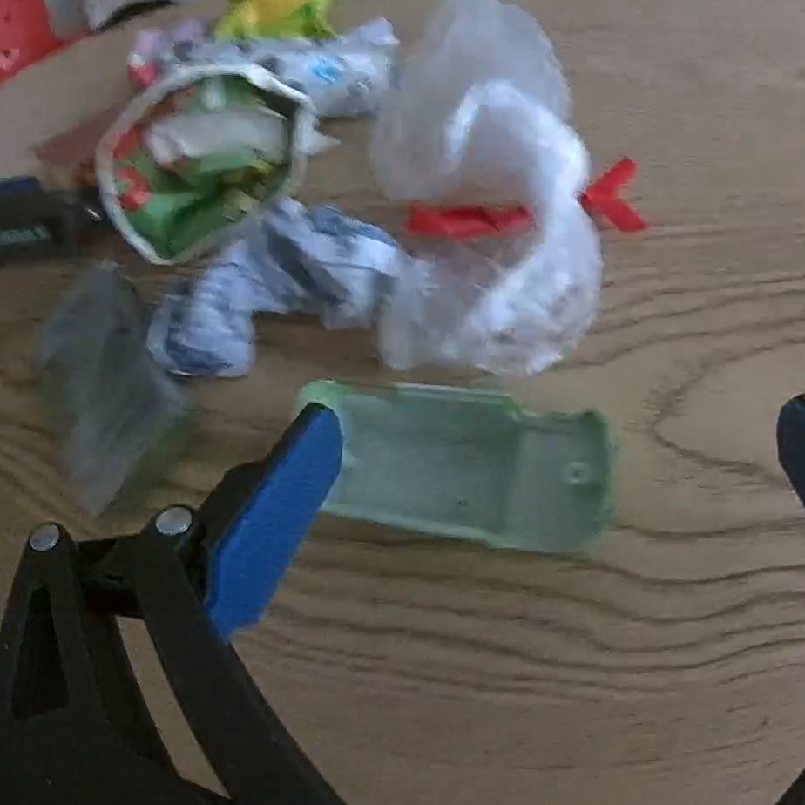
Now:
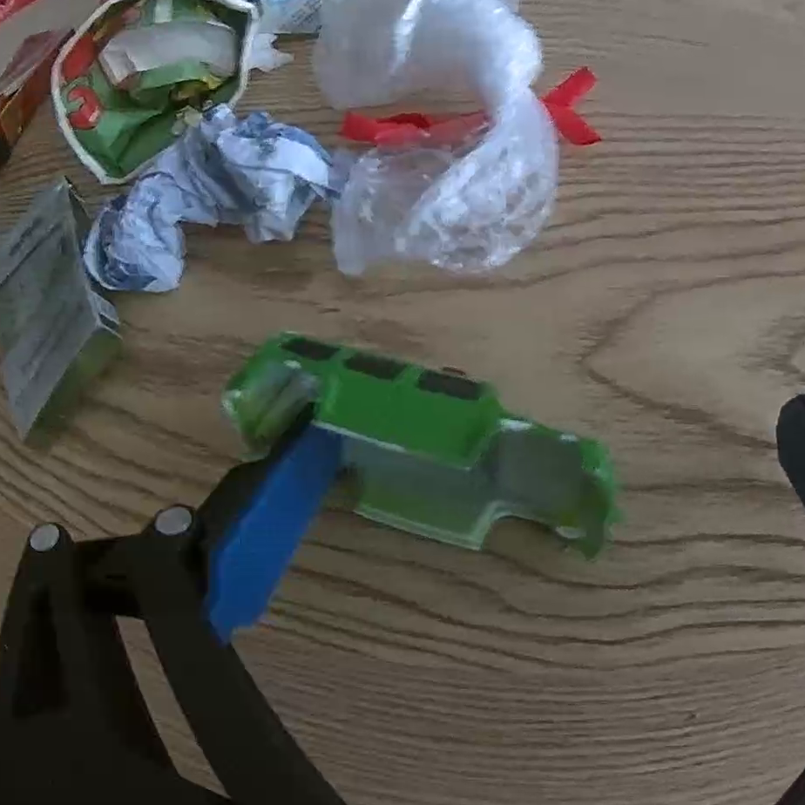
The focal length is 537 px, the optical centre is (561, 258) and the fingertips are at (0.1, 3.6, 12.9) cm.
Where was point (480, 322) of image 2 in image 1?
[557, 399]
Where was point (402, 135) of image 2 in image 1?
[469, 232]
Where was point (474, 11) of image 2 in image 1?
[529, 122]
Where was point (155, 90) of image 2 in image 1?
[207, 174]
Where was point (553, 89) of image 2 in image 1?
[599, 178]
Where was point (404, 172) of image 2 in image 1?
[457, 278]
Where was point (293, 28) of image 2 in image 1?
[334, 111]
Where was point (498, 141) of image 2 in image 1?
[546, 254]
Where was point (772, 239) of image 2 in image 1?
[801, 307]
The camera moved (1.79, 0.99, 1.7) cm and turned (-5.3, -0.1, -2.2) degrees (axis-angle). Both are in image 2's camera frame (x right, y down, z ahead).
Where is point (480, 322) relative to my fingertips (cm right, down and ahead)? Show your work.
Match in image 1: (557, 399)
Lens distortion: small
Corrected for the turn = (557, 399) rotated by (5.3, 0.1, 2.2) degrees = (554, 347)
Shift in x = 554 - 480 = 74 px
Pixels from centre = 554 - 561 = -7 px
Depth = (focal length · move right - pixels from centre · move ahead) / shift = (537 · 1.79 - (-7) · 1.7) / 74 = (961.23 - (-11.9)) / 74 = 973.13 / 74 = 13.2 cm
Right of the camera = (x - centre x) · depth / focal length = (480 - 561) · 13.2 / 537 = -2.0 cm
Down from the camera = (y - centre y) · depth / focal length = (322 - 258) · 13.2 / 537 = 1.6 cm
From the fingertips = (right, down, depth) - fingertips = (-2.0, 1.6, 13.2) - (0.1, 3.6, 12.9) = (-2.1, -2.0, 0.3) cm
If I closed now, would that point be between the fingertips? no
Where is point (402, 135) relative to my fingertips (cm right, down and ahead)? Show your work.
Match in image 1: (469, 232)
Lens distortion: too large to triangulate
Depth by eye ≈ 14.7 cm
Right of the camera ≈ -4.6 cm
Down from the camera ≈ -3.5 cm
From the fingertips = (right, down, depth) - fingertips = (-4.6, -3.5, 14.7) - (0.1, 3.6, 12.9) = (-4.7, -7.1, 1.8) cm
If I closed now, would that point be between the fingertips? no
